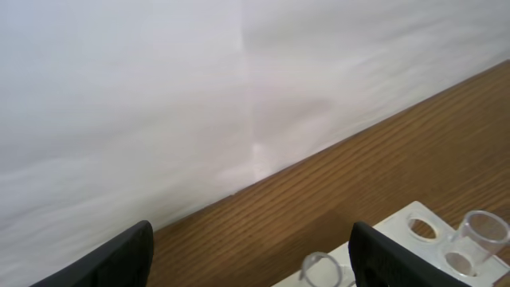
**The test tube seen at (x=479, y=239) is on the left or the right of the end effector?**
Right, judging by the image.

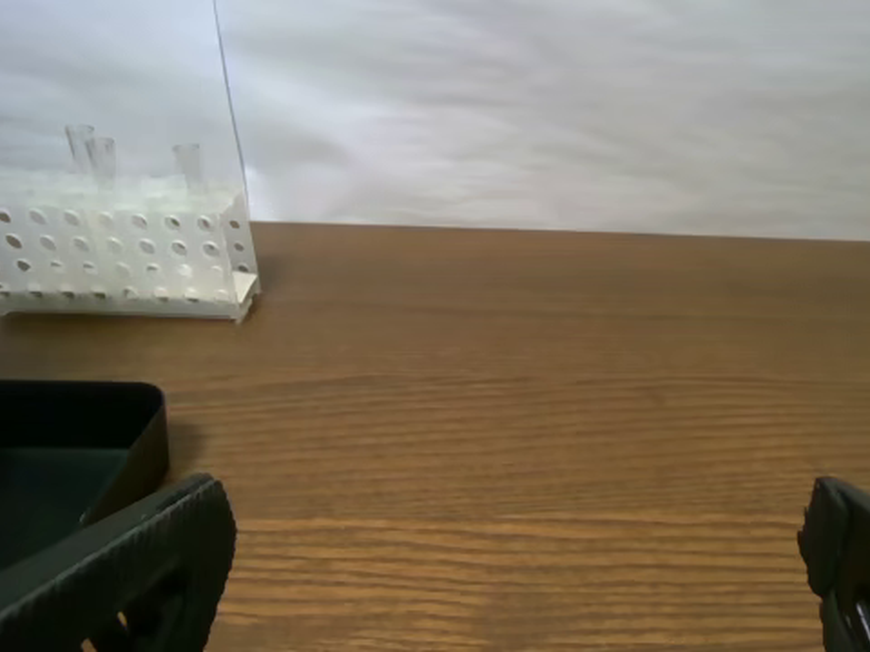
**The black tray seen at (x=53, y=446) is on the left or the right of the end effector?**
Left, judging by the image.

